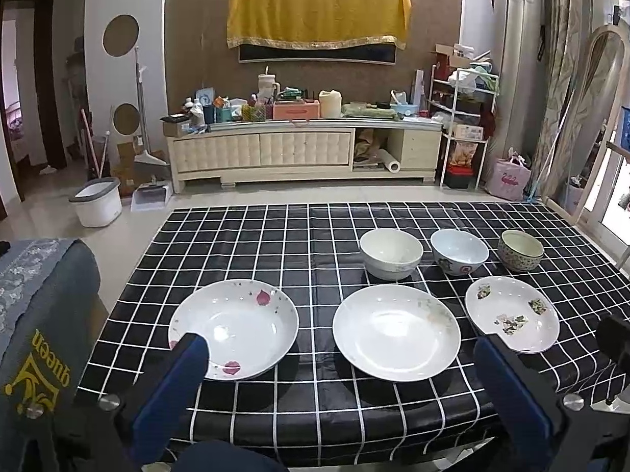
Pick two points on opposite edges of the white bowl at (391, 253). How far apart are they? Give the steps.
Physical span ≈ 11.4 cm
Opposite edges: (359, 254), (423, 254)
Apparent span = 423 - 359 = 64 px
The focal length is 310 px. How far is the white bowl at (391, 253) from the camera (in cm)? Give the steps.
Distance = focal length · physical span / apparent span = 310 · 11.4 / 64 = 55.2 cm
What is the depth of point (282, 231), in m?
0.674
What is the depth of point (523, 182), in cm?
193.0
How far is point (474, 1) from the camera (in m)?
1.645
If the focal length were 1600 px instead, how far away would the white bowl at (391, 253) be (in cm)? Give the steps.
Distance = focal length · physical span / apparent span = 1600 · 11.4 / 64 = 285.0 cm
